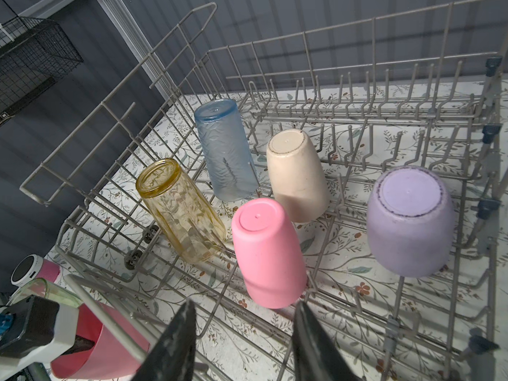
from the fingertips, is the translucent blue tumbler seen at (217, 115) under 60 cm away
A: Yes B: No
A
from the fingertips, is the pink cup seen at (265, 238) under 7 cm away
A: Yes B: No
B
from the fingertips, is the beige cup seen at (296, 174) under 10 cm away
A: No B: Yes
A
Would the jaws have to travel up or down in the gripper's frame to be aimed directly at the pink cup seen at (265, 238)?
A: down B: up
A
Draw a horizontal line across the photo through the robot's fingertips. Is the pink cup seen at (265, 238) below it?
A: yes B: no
B
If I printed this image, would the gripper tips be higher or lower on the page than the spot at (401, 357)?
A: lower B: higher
B
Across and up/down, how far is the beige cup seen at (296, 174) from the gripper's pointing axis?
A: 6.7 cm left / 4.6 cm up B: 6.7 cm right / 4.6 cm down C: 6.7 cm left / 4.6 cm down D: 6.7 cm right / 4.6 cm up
B
